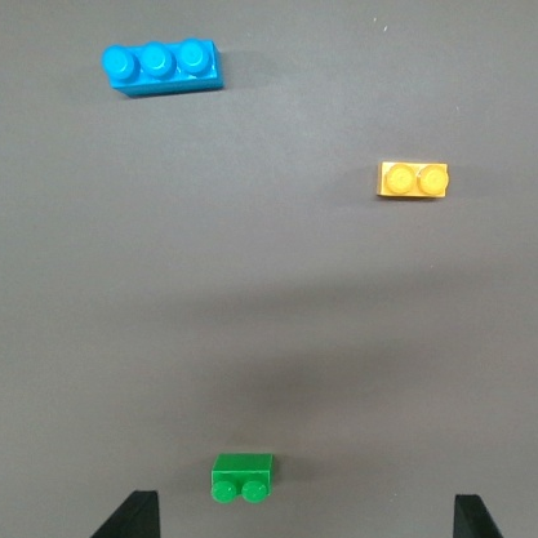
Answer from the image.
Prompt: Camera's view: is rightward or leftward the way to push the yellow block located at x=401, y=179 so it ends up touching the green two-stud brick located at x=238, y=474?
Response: leftward

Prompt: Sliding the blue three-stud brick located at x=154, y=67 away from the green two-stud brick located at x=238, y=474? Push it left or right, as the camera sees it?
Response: left

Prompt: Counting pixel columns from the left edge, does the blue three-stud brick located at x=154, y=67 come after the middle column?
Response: no

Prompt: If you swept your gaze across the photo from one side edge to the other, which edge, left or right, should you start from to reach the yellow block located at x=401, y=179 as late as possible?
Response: left

